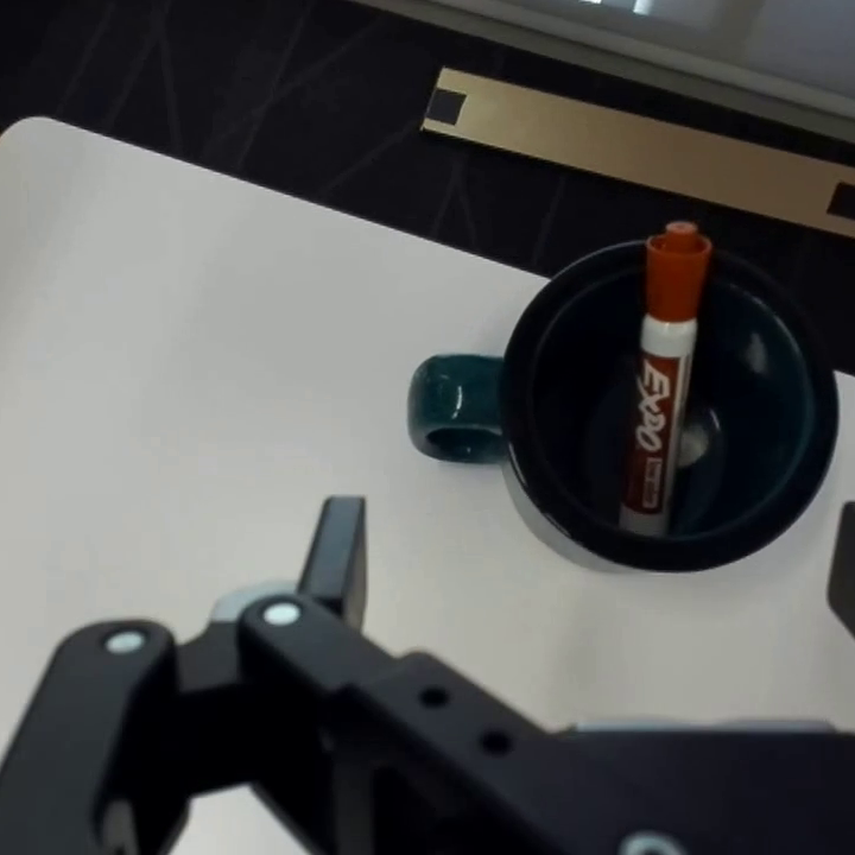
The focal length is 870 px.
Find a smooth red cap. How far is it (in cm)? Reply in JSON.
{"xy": [677, 247], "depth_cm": 25.9}
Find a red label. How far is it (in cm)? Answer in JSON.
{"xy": [660, 366], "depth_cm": 27.7}
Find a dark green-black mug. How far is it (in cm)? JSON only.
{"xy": [529, 407], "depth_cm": 26.9}
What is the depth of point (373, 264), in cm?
37.5
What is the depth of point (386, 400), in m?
0.362
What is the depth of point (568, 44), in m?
1.219
